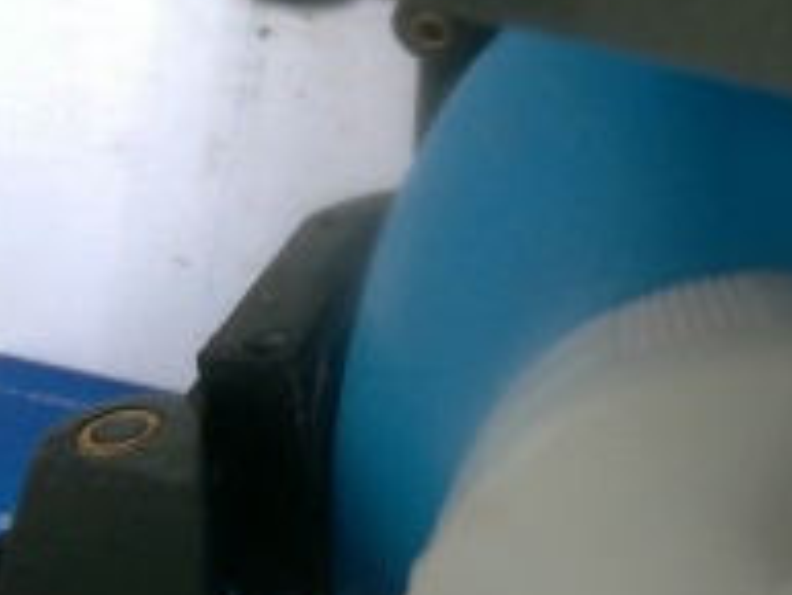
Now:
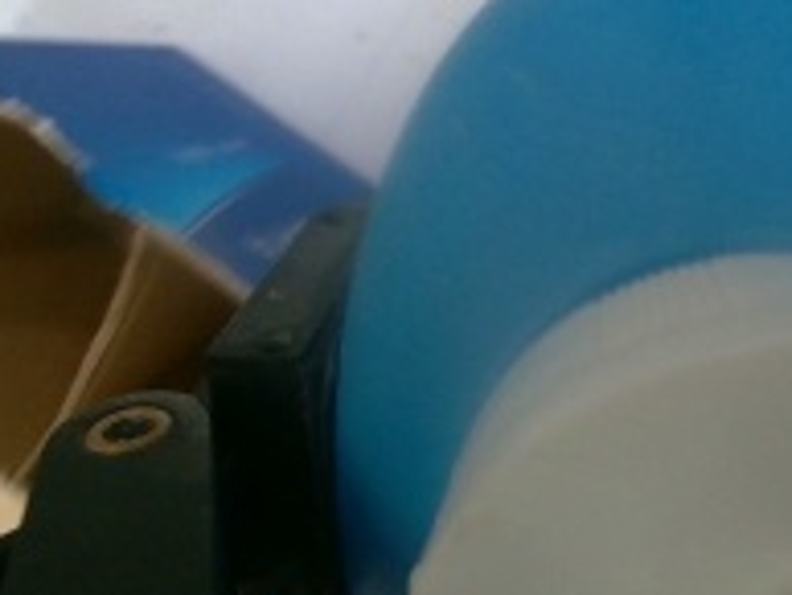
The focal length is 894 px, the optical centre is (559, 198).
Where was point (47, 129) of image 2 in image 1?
out of view
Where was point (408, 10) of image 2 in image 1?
[217, 213]
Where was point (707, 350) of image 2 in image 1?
moved
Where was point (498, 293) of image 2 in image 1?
moved
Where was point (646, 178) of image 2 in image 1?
moved
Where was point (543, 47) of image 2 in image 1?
moved
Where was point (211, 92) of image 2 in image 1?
[38, 398]
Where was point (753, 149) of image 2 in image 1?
moved
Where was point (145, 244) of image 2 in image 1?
out of view
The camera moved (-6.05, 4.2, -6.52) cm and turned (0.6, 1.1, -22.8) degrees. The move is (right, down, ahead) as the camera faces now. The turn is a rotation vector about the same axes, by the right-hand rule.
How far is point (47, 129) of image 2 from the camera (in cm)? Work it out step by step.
In image 1: out of view, so can't triangulate
Depth by eye ≈ 26.2 cm
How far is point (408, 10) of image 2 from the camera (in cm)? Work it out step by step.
In image 1: (217, 213)
Lens distortion: small
With the camera's turn undone = (217, 213) rotated by (-0.6, -1.1, 22.8) degrees = (217, 84)
Shift in x = 217 − 408 = -191 px
Pixels from centre = 217 − 559 = -342 px
Depth = (focal length × move right − pixels from centre × move ahead) ÷ shift = (894 × (-6.05) − (-342) × (-6.52)) ÷ (-191) = (-5408.7 − 2229.84) ÷ (-191) = -7638.54 ÷ (-191) = 40.0 cm
